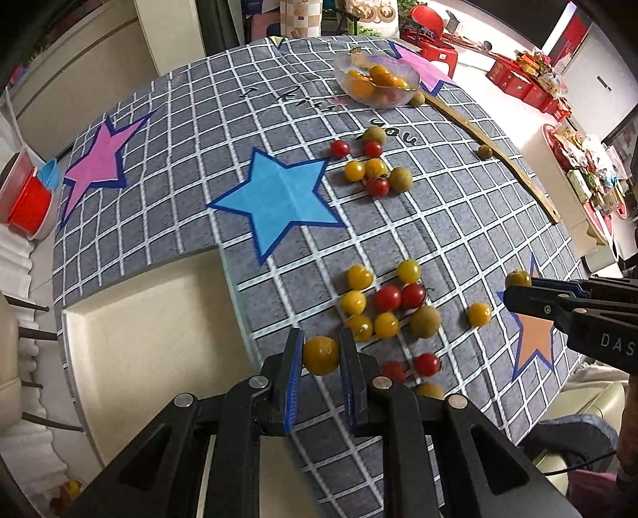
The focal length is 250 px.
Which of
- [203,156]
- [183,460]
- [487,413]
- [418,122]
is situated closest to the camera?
[183,460]

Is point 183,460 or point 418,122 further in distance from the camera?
point 418,122

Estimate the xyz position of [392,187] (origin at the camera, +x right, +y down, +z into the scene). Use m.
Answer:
(0.073, -0.087, 0.236)

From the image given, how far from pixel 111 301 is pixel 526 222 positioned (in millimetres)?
519

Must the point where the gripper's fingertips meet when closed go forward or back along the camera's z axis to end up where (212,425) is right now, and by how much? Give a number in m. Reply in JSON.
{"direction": "back", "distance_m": 0.067}

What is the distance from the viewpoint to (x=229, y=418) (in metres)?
0.061

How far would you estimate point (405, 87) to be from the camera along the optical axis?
0.261 meters

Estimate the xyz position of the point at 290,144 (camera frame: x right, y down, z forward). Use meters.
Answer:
(-0.034, -0.145, 0.251)

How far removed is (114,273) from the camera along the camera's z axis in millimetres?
196

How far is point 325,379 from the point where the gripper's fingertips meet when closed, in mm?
78

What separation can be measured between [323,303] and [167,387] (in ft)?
0.532

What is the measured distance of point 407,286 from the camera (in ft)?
0.661

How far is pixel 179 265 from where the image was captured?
7.24 inches

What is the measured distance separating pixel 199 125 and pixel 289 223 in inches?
8.02

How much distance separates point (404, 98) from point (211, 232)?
0.948ft

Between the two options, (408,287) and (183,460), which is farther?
(408,287)

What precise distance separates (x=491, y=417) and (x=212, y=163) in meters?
0.414

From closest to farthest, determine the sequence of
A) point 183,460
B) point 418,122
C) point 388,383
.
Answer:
point 183,460 < point 388,383 < point 418,122

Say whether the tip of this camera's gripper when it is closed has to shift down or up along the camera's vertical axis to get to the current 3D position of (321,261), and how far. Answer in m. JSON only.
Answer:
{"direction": "up", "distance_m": 0.044}

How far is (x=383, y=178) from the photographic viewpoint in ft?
0.714

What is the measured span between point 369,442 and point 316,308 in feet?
0.428

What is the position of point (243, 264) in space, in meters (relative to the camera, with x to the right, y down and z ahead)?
(-0.068, -0.007, 0.210)

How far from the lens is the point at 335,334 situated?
0.199m

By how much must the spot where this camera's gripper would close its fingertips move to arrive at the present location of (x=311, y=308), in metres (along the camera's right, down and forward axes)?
(-0.008, -0.004, 0.074)

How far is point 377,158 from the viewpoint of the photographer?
25.2 cm

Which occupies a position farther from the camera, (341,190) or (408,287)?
(341,190)

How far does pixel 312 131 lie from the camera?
25.9cm
